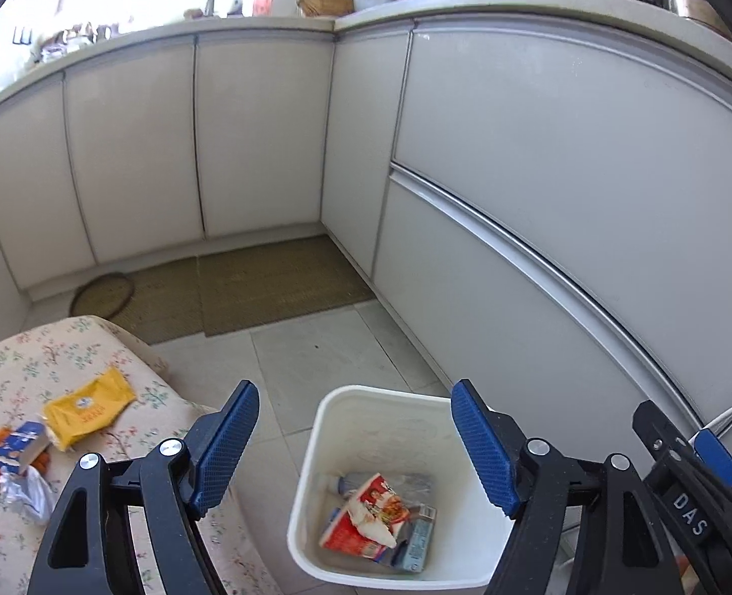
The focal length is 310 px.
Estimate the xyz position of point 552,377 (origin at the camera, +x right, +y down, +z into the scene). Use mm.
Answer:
(263, 110, 370)

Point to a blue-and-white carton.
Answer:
[22,443]

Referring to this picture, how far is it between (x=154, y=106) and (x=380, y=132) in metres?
0.616

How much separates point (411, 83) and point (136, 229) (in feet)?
2.823

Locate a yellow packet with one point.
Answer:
(87, 413)

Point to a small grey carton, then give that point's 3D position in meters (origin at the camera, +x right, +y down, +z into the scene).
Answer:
[415, 541], at (0.079, 0.373, 0.364)

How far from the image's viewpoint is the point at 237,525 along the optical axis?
0.799ft

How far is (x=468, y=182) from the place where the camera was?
0.449m

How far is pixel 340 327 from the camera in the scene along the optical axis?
799 mm

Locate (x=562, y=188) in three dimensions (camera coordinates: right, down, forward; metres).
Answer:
(0.240, -0.134, 0.309)

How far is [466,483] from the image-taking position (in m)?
0.360

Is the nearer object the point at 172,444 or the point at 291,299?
the point at 172,444

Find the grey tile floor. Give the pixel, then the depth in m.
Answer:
(316,350), 0.731 m

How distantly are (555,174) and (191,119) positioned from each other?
857 mm

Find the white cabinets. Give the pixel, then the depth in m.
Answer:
[256, 138], 0.784 m

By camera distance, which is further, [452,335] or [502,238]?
[452,335]

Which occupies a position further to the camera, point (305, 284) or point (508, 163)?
point (305, 284)

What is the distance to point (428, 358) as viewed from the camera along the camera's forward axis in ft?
2.334

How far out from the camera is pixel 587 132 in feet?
0.828

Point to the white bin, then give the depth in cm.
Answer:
[352,431], 38.7 cm

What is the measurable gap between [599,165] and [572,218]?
7.7cm

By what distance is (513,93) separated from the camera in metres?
0.321

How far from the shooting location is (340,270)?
996 mm
